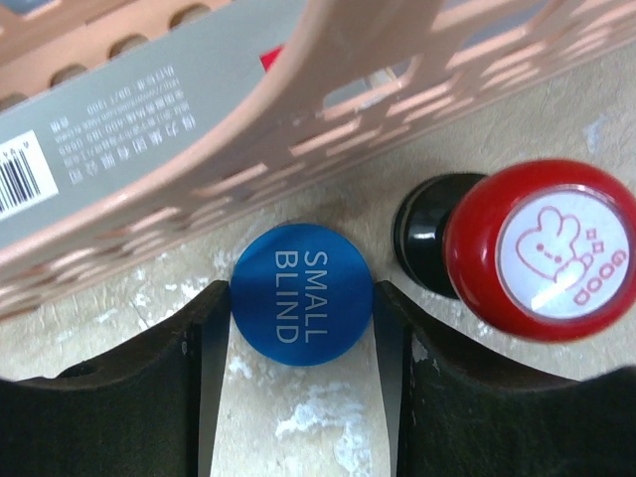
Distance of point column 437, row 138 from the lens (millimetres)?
About 148 millimetres from the camera.
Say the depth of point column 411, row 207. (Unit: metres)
The depth is 0.13 metres.
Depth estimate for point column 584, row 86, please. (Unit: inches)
About 6 inches.
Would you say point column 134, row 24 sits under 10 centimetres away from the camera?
no
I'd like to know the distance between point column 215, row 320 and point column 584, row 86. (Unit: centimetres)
Just about 14 centimetres.
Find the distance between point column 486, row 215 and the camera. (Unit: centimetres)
Close to 8 centimetres.
